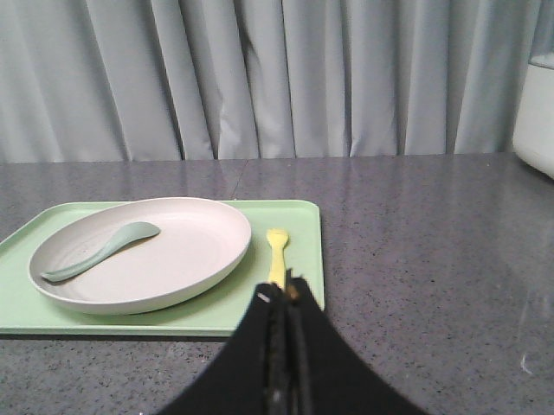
1. Where along the depth axis is the fork at 275,251, counting from the camera, in centimeters? Round it. Digits only.
48
2. Where along the depth axis is the white appliance at 538,113, counting from the camera, in centimeters? Round it. Digits only.
61
3. Where along the depth axis is the plate at 143,254, counting from the camera, in centimeters? Round it. Digits only.
48
4. Where along the depth axis is the spot at 67,75, counting from the camera, in centimeters? Round it. Digits only.
79
5. Where along the depth axis is the spot at 337,60, counting from the camera, in centimeters? Round it. Digits only.
75
6. Where along the depth axis is the spot at 488,71, counting from the camera, in centimeters? Round it. Digits only.
73
7. How do the spot at 541,268 and the spot at 388,172 compare, which is closer to the camera?
spot at 541,268
8. Range to the spot at 151,144, in centimeters? Round it. Digits only.
83
